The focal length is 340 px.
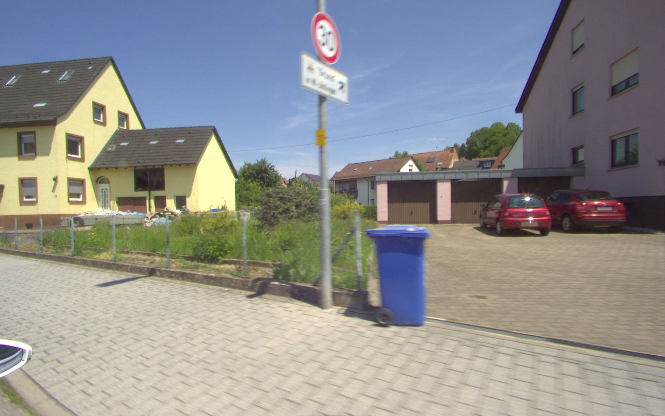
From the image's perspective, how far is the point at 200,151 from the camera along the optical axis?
23613 millimetres

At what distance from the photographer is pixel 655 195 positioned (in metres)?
11.8

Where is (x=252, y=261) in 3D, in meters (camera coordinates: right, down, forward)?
(-1.55, 0.88, 6.55)

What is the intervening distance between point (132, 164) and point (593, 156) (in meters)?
26.9

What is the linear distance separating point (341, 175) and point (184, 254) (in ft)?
179

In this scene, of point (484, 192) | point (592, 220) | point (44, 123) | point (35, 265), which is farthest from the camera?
point (44, 123)

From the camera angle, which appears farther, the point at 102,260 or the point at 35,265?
the point at 35,265

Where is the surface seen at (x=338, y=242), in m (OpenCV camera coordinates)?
(0.12, 0.59, 7.25)

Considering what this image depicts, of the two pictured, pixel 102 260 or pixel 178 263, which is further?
pixel 102 260

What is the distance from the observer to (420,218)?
17401mm

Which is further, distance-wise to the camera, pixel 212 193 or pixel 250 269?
pixel 212 193

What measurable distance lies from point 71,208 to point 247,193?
85.2 ft

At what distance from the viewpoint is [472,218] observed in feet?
55.8

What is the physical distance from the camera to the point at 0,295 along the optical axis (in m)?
5.69

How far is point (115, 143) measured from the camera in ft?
83.9

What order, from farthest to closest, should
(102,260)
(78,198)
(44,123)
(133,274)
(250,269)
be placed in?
(78,198) → (44,123) → (102,260) → (133,274) → (250,269)

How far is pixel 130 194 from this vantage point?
2420cm

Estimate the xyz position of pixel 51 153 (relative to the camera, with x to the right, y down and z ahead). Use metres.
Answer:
(-18.05, -3.77, 21.80)

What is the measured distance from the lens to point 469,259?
7935 millimetres

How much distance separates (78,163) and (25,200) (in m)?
3.77

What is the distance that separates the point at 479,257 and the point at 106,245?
445 inches

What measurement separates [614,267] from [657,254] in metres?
2.23

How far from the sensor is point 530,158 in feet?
72.5
